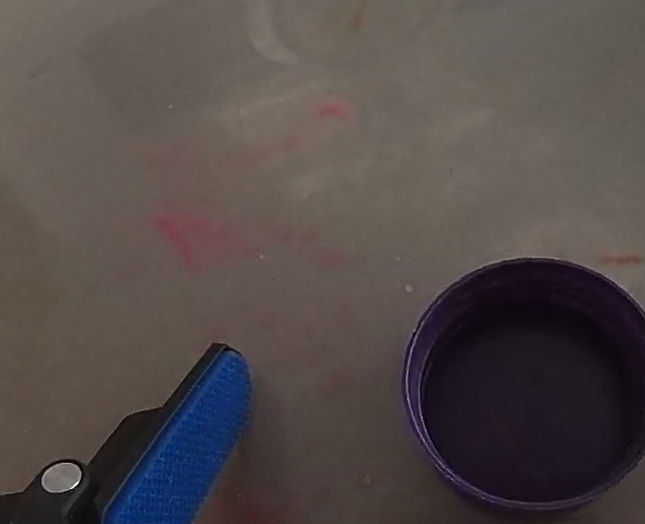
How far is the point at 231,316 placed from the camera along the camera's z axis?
13.3 cm

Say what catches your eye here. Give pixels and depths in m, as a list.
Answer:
- table (193, 26): 0.192 m
- purple cap (537, 385): 0.107 m

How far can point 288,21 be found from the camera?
0.180m

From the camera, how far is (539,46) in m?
0.152

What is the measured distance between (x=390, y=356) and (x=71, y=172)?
11.3 cm

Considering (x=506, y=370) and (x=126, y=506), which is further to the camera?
(x=506, y=370)

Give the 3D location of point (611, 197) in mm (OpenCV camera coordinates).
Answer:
(66, -14, 125)

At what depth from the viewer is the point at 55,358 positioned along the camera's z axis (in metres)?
0.139

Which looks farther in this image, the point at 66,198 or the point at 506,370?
the point at 66,198

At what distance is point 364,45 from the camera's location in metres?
0.167

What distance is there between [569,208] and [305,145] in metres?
0.068

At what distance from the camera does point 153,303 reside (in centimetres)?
14.0

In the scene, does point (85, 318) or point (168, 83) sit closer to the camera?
point (85, 318)

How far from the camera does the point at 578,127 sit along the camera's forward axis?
0.136m

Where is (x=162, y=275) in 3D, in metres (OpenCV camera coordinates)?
(-0.039, 0.004, 0.143)

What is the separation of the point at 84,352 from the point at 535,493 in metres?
0.106

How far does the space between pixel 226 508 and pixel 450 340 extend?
2.25 inches

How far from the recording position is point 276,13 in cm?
18.5
